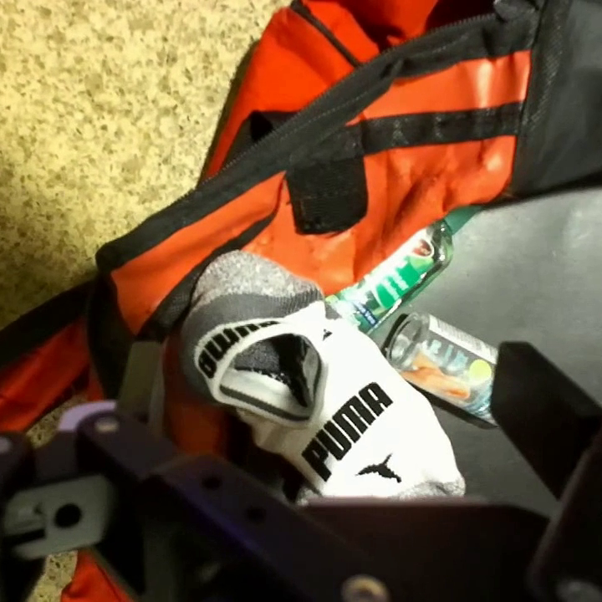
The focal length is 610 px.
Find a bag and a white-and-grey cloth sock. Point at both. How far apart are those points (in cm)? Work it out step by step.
Bag: pixel (422, 107), depth ≈ 25.8 cm
White-and-grey cloth sock: pixel (277, 360), depth ≈ 28.9 cm
Offset across the image ≈ 12.4 cm
Depth offset = 28.9 − 25.8 = 3.1 cm
Straight-line distance = √(offset across the image² + depth offset²) = √(12.4² + 3.1²) = 12.8 cm
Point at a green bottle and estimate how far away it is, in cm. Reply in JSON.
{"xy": [366, 302], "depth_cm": 30.0}
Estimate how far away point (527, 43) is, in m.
0.23
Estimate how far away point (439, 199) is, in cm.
25.6
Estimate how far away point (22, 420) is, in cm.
30.2
